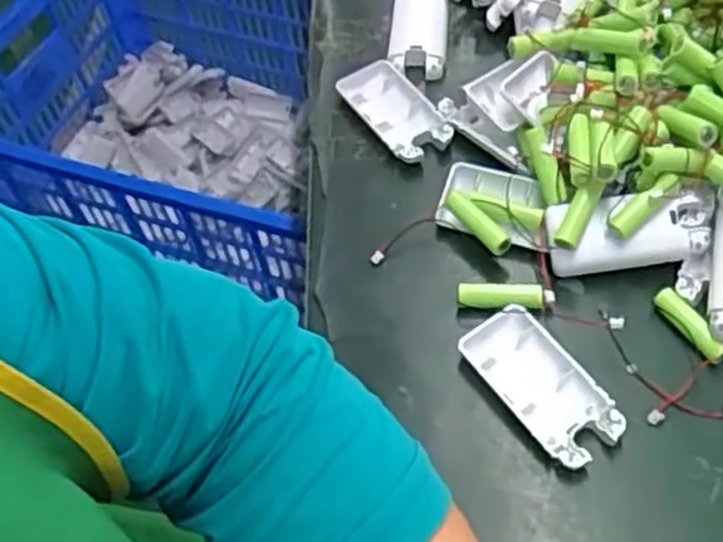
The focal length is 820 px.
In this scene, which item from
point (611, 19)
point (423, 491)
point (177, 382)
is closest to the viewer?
point (177, 382)

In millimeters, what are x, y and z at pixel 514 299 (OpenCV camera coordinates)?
(90, 17, 476)

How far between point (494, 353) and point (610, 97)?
17.6cm

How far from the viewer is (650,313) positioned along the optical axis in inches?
18.52

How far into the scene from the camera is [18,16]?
131.4 centimetres

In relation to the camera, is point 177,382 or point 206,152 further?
point 206,152

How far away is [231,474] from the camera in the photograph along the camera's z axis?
358 millimetres

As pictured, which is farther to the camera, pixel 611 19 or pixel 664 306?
pixel 611 19

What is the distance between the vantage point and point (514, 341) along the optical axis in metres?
0.47

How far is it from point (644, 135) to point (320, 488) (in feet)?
0.94

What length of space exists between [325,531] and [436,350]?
0.15 metres

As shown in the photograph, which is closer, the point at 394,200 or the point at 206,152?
the point at 394,200

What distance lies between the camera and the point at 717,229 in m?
0.47

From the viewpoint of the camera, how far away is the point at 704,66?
485mm

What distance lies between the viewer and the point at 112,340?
0.32 metres

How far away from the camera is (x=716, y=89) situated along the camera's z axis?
48.5 centimetres

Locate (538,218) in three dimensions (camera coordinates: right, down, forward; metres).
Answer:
(0.112, -0.033, 0.507)

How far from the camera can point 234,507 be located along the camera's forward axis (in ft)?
1.18

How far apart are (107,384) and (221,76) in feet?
4.42

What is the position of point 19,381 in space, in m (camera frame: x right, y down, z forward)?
(-0.108, 0.035, 0.279)

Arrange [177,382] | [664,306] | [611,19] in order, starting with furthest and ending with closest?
[611,19]
[664,306]
[177,382]

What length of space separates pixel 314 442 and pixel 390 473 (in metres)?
0.04

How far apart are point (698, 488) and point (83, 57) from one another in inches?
54.18
